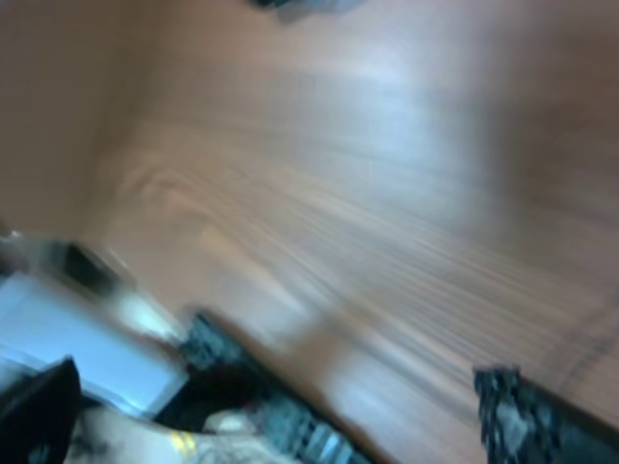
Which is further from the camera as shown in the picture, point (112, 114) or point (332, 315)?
point (112, 114)

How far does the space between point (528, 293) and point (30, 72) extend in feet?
2.61

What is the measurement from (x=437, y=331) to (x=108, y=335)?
285mm

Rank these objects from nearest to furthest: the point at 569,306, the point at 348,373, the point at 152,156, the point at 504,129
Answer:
the point at 569,306 < the point at 504,129 < the point at 348,373 < the point at 152,156

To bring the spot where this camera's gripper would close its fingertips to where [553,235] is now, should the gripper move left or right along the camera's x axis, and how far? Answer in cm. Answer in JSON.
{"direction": "right", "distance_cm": 19.9}

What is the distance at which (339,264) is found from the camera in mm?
468

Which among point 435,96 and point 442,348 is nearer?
point 442,348

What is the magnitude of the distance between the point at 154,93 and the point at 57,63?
6.59 inches

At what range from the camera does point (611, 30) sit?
33.2 cm

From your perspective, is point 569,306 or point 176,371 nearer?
point 569,306

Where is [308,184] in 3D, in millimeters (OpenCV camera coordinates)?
(-2, -57, 508)

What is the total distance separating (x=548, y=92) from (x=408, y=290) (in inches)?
8.19

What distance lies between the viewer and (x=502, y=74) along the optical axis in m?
0.38

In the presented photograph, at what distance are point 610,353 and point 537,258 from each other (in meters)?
0.08

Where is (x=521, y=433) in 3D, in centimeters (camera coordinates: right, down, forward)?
(4.1, 3.9, 8.3)

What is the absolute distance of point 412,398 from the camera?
1.319ft

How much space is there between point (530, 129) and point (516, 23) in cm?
9.9

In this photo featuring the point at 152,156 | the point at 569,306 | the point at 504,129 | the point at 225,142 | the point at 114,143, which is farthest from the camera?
the point at 114,143

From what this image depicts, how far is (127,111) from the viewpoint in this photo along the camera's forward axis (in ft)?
2.67

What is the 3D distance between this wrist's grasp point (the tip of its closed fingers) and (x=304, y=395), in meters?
0.42

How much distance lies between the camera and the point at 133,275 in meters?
0.76

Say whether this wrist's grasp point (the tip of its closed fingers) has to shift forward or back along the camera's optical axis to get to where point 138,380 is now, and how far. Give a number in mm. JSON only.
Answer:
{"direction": "forward", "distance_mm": 253}

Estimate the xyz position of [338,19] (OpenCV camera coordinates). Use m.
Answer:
(0.034, -0.256, 0.506)

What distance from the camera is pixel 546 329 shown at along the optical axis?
0.34 m

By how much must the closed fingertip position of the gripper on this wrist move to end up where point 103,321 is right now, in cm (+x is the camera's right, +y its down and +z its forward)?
(-15.7, 3.7, 22.6)

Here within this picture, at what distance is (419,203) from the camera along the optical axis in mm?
416

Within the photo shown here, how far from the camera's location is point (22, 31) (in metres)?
0.64
